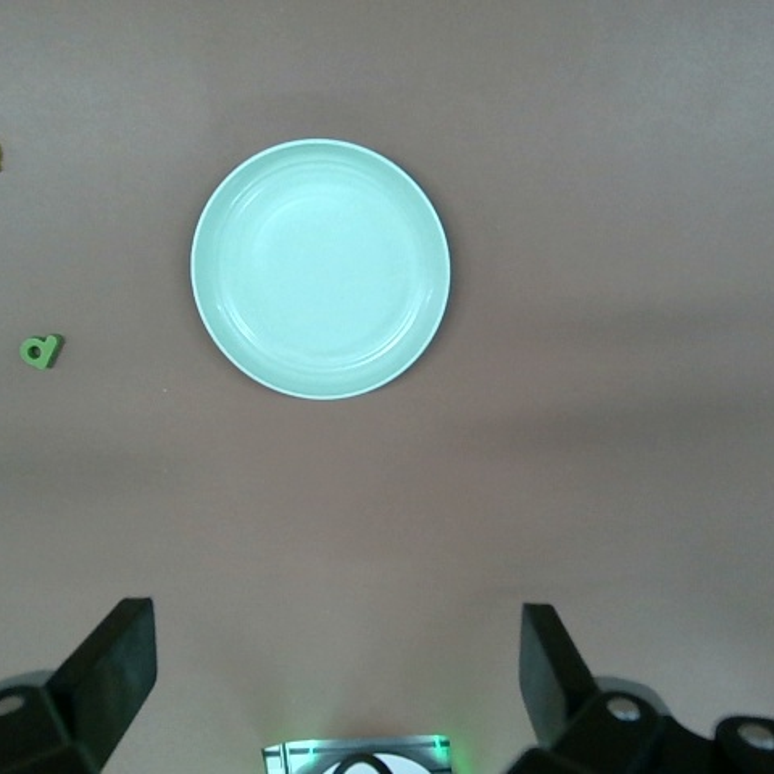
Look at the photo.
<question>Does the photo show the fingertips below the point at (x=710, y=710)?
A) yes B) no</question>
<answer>B</answer>
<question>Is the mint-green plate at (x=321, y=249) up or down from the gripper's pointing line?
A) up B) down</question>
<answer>A</answer>
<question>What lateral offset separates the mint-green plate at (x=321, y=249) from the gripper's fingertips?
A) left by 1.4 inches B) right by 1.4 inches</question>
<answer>A</answer>
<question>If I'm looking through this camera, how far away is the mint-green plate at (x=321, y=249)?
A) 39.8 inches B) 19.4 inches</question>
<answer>B</answer>
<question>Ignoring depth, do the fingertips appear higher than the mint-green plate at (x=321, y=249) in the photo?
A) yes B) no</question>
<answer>B</answer>
